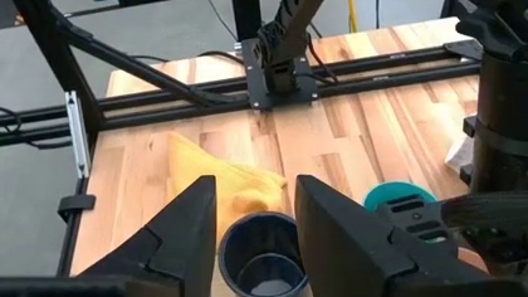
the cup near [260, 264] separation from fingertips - 44 centimetres
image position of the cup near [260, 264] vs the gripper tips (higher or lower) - lower
